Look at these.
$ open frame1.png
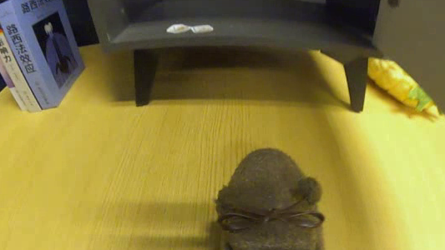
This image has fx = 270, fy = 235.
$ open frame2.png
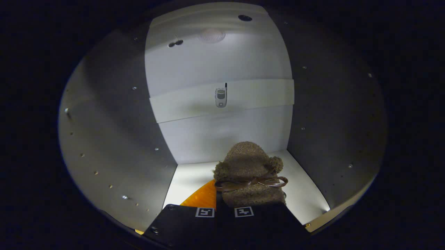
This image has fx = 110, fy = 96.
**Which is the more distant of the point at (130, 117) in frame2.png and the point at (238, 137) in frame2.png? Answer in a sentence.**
That's the point at (238, 137) in frame2.png.

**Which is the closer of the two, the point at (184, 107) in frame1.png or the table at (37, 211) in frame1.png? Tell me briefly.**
Looks like the table at (37, 211) in frame1.png.

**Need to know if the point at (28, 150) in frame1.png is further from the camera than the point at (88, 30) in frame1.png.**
No.

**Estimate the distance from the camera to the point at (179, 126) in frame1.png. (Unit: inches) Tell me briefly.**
Close to 13.6 inches.

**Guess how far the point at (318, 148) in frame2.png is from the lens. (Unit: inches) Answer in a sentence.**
That's 6.8 inches.

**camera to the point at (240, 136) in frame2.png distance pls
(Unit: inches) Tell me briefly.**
10.9 inches.

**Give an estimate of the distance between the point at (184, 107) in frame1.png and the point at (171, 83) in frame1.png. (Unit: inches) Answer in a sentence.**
I get 2.9 inches.

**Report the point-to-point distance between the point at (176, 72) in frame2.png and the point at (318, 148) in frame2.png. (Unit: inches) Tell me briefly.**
Somewhere around 13.6 inches.

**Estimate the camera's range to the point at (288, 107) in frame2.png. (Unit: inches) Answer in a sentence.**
The depth is 9.7 inches.

